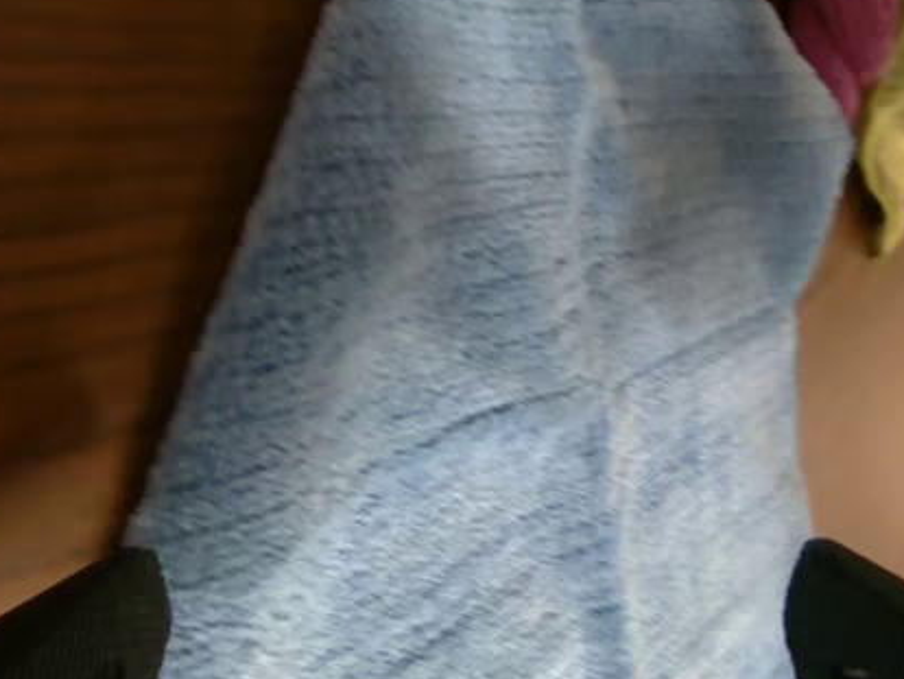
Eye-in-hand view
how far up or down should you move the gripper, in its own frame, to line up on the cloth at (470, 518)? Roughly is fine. down by 0.05 m
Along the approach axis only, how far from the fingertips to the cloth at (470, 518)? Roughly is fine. 0.07 m
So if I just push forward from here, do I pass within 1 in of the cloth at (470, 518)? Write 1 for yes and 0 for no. 0
